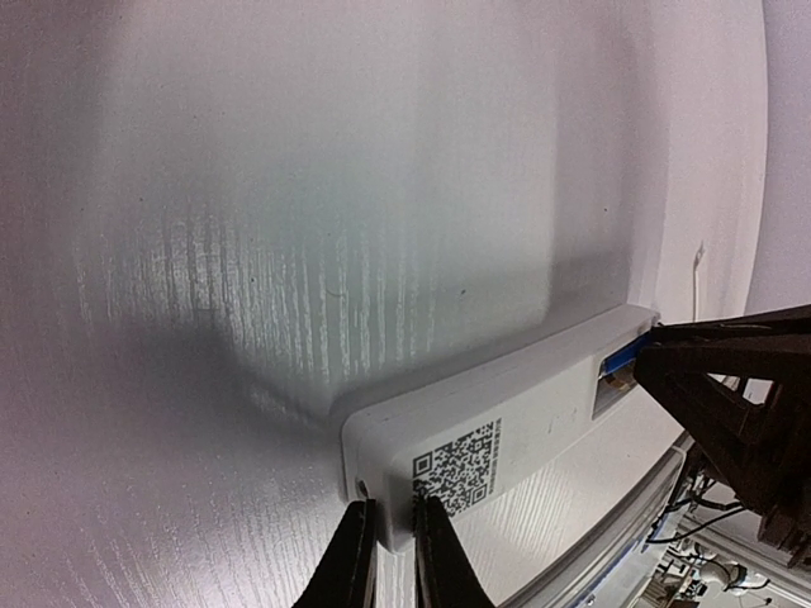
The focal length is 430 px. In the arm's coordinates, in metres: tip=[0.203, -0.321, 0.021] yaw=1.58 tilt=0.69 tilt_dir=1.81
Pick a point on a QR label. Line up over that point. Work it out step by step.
QR label: pixel (459, 465)
Going straight down, the gripper lands at: (392, 519)
Offset right in the image: about 0.016 m
Offset up in the image: about 0.013 m
Image right, in the arm's axes = (cos(yaw), sin(yaw)) = (cos(1.58), sin(1.58)) = (-0.009, 1.000)
Image up, in the arm's axes = (-sin(yaw), cos(yaw)) = (-1.000, -0.009)
Move = offset right * image right + offset up * image up = 0.016 * (-0.009, 1.000) + 0.013 * (-1.000, -0.009) = (-0.013, 0.016) m
New position = tip + move = (0.203, -0.321) + (-0.013, 0.016) = (0.190, -0.305) m
Length of the move = sqrt((-0.013)^2 + 0.016^2) = 0.021 m
Already lined up (within 0.02 m)? 0.021 >= 0.02, so no
